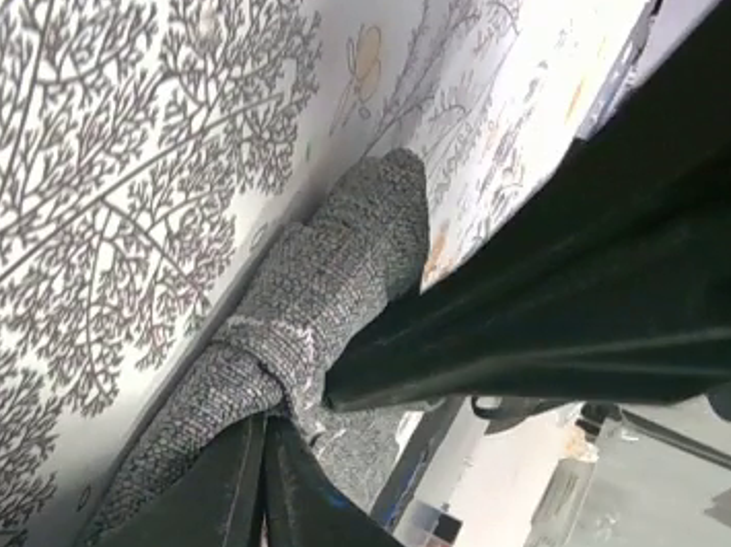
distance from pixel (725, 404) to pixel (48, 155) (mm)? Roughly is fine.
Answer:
151 mm
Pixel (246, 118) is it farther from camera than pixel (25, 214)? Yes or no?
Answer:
Yes
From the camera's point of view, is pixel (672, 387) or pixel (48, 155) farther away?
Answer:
Pixel (672, 387)
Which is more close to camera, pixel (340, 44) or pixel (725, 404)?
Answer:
Pixel (340, 44)
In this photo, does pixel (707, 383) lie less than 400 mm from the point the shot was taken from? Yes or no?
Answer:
Yes
